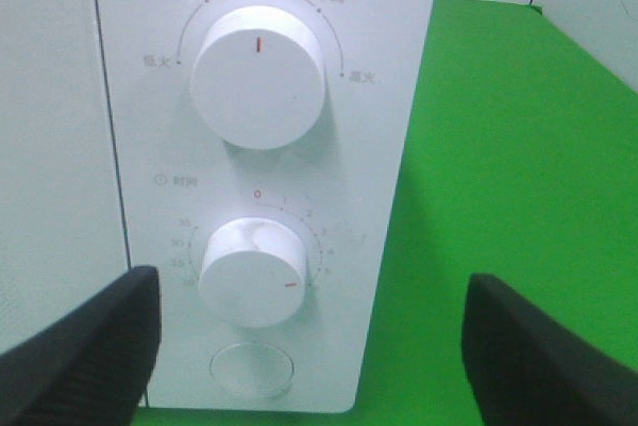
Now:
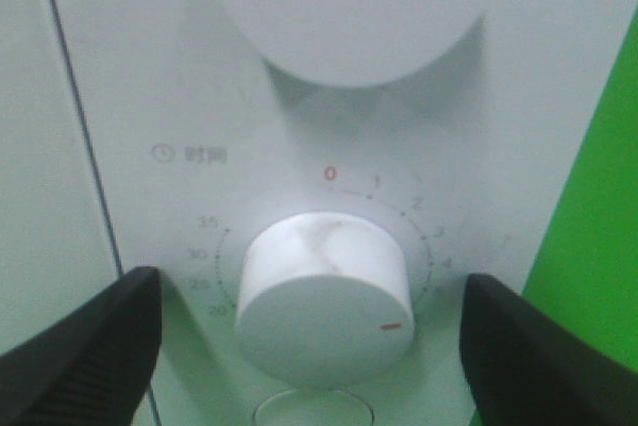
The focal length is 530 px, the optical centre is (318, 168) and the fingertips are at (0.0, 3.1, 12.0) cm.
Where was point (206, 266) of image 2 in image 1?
[182, 251]
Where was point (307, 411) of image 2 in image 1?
[247, 361]
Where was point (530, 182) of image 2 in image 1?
[372, 202]
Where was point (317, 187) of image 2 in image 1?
[250, 202]
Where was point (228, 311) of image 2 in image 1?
[195, 282]
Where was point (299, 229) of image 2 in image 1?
[238, 226]
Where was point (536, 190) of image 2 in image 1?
[377, 206]
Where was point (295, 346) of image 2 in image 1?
[234, 297]
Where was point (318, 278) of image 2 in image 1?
[246, 253]
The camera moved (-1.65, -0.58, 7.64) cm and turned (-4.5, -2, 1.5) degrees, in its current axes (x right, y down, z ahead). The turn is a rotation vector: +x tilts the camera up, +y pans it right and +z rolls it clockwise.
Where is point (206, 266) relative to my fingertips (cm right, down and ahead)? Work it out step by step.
Match in image 1: (182, 251)
Lens distortion: small
Without the rotation = (182, 251) rotated by (4.5, 2, -1.5) degrees = (204, 212)
Parallax in y = 212 − 266 = -54 px
Pixels from centre = 212 − 168 = 44 px
Depth = (focal length × move down − pixels from centre × move ahead) / parallax = (530 × (-0.58) − 44 × 7.64) / (-54) = (-307.4 − 336.16) / (-54) = -643.56 / (-54) = 11.9 cm
Right of the camera = (x − centre x) × depth / focal length = (206 − 318) × 11.9 / 530 = -2.5 cm
Down from the camera = (y − centre y) × depth / focal length = (266 − 168) × 11.9 / 530 = 2.2 cm
Offset = (right, down, depth) − fingertips = (-2.5, 2.2, 11.9) − (0.0, 3.1, 12.0) = (-2.5, -0.9, -0.1) cm
Between the fingers? maybe
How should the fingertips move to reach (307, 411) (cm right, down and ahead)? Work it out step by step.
Match in image 1: (247, 361)
Lens distortion: small
Without the rotation = (247, 361) rotated by (4.5, 2, -1.5) degrees = (272, 316)
Parallax in y = 316 − 411 = -95 px
Pixels from centre = 316 − 168 = 148 px
Depth = (focal length × move down − pixels from centre × move ahead) / parallax = (530 × (-0.58) − 148 × 7.64) / (-95) = (-307.4 − 1130.72) / (-95) = -1438.12 / (-95) = 15.1 cm
Right of the camera = (x − centre x) × depth / focal length = (307 − 318) × 15.1 / 530 = -0.3 cm
Down from the camera = (y − centre y) × depth / focal length = (411 − 168) × 15.1 / 530 = 6.9 cm
Offset = (right, down, depth) − fingertips = (-0.3, 6.9, 15.1) − (0.0, 3.1, 12.0) = (-0.3, 3.8, 3.1) cm
Between the fingers? no
